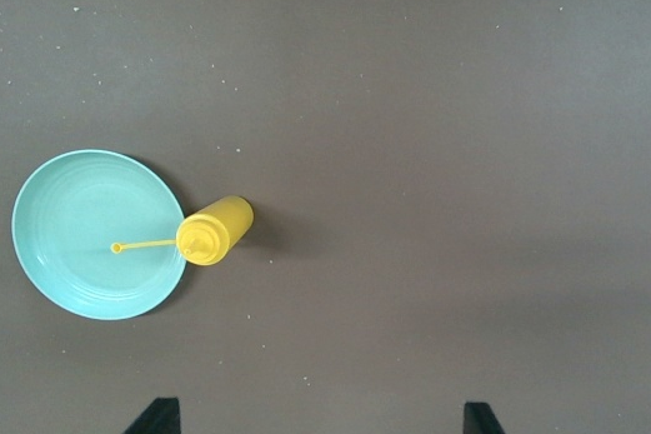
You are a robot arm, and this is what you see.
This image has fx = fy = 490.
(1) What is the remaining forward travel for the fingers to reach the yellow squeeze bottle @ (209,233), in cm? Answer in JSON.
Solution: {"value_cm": 26.4}
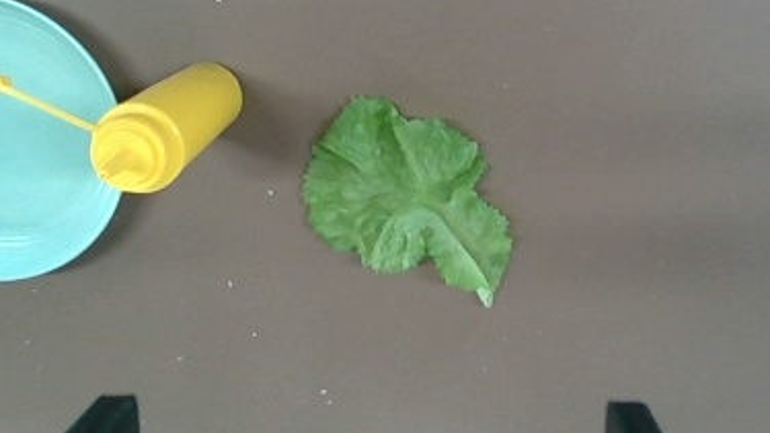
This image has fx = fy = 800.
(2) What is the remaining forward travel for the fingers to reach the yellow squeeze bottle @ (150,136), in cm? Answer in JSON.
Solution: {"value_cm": 23.5}
